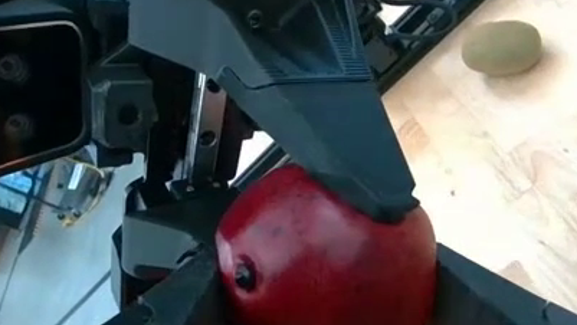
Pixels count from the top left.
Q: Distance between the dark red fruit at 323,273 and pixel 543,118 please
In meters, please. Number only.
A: 0.400
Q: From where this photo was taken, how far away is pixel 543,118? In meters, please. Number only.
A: 0.412
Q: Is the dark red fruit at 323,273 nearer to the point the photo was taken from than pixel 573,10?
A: Yes.
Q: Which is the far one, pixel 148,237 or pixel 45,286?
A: pixel 45,286
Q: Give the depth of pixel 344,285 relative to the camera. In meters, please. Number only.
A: 0.081
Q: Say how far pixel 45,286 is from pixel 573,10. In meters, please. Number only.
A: 4.685
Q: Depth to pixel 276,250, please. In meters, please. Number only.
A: 0.084
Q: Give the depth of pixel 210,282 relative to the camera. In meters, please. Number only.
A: 0.084
